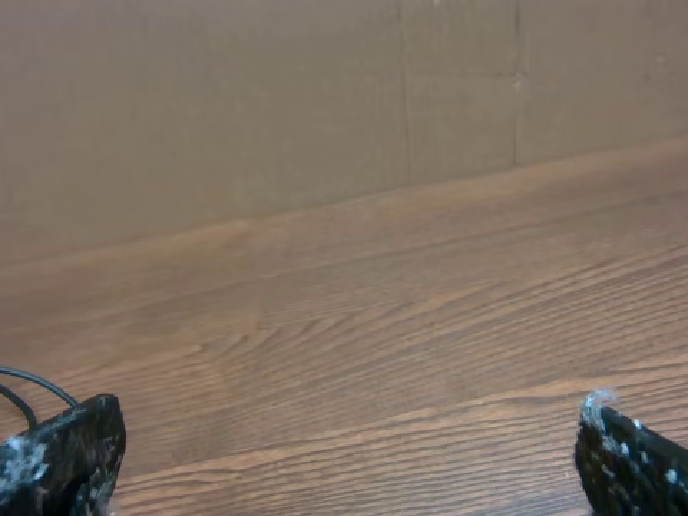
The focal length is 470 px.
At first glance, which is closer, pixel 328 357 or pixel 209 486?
pixel 209 486

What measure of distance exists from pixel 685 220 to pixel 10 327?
2.248ft

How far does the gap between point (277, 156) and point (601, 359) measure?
1.415ft

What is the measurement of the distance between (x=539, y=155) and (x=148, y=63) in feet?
1.670

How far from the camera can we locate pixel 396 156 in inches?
24.14

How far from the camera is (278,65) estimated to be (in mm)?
545

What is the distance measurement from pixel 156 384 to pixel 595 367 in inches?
12.69

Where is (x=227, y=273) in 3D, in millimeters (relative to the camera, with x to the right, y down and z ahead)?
(-125, 16, 502)

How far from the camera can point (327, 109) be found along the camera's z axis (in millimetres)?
575

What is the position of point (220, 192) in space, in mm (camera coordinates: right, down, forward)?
(-160, -84, 608)

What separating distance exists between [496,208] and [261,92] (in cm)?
30.9

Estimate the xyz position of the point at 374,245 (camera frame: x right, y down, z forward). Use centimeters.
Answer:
(3.3, -1.3, 50.2)

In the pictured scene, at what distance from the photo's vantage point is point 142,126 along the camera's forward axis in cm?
55.9

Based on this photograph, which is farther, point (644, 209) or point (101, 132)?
point (101, 132)

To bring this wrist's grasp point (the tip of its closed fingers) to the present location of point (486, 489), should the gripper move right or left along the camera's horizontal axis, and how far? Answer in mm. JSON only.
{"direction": "right", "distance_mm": 76}

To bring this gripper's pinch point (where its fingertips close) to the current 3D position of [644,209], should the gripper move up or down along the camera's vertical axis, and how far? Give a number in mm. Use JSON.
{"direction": "up", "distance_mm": 84}

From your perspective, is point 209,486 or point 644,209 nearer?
point 209,486

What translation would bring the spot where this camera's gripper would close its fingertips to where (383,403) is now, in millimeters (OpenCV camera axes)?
(25, 64, 219)

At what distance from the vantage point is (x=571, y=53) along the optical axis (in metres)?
0.578

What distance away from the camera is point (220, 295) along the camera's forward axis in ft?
1.522

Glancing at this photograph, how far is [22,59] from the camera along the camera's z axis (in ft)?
1.679

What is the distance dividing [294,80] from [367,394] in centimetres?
39.1

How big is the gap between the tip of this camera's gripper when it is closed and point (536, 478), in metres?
0.206

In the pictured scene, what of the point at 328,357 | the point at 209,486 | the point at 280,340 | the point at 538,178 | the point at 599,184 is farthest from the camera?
the point at 538,178

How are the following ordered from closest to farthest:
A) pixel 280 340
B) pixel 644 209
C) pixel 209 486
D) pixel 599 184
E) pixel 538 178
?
pixel 209 486 → pixel 280 340 → pixel 644 209 → pixel 599 184 → pixel 538 178

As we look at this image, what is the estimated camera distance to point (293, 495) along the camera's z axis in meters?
0.267

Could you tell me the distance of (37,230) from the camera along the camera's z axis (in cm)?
60.3
